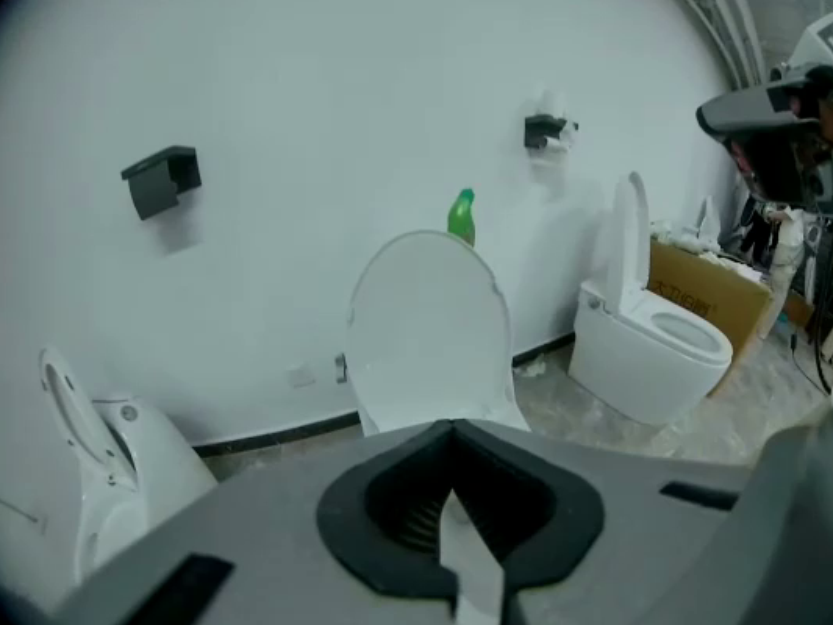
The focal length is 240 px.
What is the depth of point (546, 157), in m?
0.744
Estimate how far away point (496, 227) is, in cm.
79.9
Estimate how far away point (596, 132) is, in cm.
77.0
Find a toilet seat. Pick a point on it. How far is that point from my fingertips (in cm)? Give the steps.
Where the fingertips would meet: at (462, 414), depth ≈ 11.0 cm
Toilet seat: at (429, 321), depth ≈ 46.2 cm
Forward = object depth - fingertip depth = 46.2 - 11.0 = 35.2 cm
Right of the fingertips ≈ -4.2 cm
Down from the fingertips ≈ -2.4 cm
Straight-line distance = sqrt(forward^2 + right^2 + down^2) = sqrt(35.2^2 + (-4.2)^2 + (-2.4)^2) = 35.5 cm
